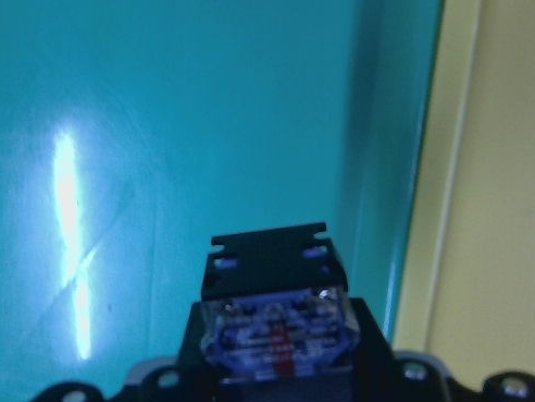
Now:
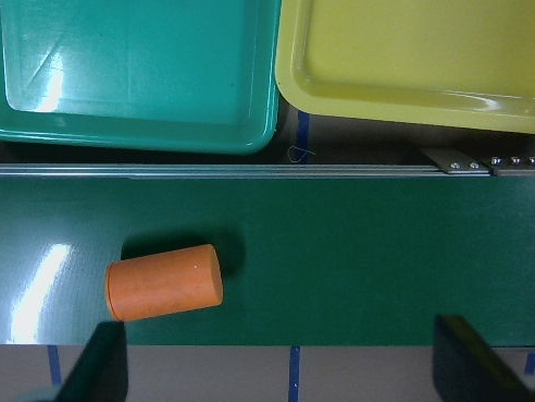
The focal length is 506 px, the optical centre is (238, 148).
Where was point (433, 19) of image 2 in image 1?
out of view
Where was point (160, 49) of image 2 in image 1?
hidden
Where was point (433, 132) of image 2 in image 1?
out of view
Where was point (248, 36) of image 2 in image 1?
hidden
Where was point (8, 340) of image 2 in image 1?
out of view
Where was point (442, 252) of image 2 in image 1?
out of view
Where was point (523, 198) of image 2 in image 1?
out of view
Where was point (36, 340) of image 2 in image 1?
out of view
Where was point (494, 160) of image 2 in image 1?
out of view
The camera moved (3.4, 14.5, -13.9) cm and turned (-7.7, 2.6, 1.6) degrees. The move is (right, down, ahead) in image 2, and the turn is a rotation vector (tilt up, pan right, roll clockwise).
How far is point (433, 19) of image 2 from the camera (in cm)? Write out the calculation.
Match in image 1: out of view, so can't triangulate
Estimated depth ≈ 41.3 cm
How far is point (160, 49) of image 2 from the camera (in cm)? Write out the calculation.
Match in image 1: hidden, so can't triangulate
Estimated depth ≈ 42.1 cm
